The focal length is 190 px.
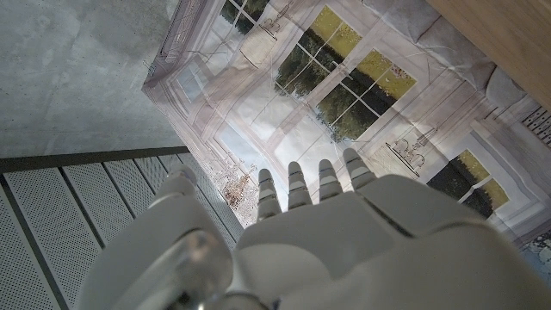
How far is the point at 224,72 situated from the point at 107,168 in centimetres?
108.2

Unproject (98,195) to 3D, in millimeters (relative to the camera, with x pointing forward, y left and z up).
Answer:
(1115, 1008, -187)

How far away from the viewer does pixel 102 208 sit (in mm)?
1087

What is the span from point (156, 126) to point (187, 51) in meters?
0.80

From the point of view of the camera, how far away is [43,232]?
868 millimetres

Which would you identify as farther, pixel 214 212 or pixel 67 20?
pixel 214 212

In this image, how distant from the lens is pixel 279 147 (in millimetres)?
615

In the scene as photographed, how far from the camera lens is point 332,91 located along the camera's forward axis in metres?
0.57

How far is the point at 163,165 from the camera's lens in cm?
158.5

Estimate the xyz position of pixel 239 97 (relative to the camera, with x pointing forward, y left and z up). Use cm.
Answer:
(67.8, 11.3, 20.3)

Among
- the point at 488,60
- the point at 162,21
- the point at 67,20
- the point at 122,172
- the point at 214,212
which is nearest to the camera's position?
the point at 488,60

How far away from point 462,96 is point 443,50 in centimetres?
12.0

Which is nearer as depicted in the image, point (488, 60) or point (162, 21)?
point (488, 60)

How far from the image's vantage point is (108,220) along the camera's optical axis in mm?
1071

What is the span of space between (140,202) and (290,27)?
1.30 metres

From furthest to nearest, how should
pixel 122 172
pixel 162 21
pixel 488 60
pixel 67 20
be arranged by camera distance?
pixel 122 172
pixel 162 21
pixel 67 20
pixel 488 60

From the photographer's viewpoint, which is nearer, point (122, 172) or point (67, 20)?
point (67, 20)

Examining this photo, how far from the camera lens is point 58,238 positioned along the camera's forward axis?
2.907 ft

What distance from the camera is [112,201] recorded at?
3.761ft

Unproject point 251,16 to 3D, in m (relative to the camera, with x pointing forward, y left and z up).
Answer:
(0.710, 0.073, 0.489)

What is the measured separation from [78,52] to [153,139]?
31.04 inches

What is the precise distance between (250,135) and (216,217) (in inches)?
46.14

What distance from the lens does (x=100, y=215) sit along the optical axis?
1057mm
